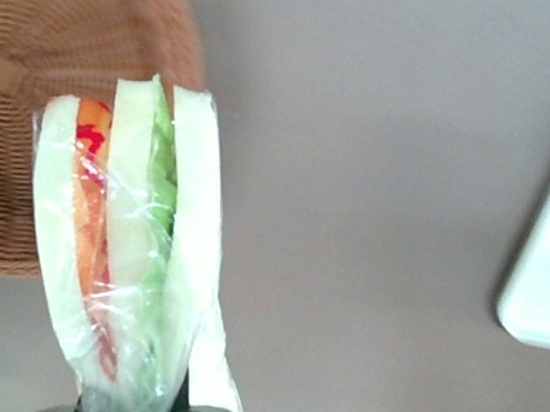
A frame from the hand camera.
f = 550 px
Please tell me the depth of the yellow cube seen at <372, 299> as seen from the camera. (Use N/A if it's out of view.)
N/A
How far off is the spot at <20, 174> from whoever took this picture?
~41.2cm.
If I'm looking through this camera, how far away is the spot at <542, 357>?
~50.8cm.
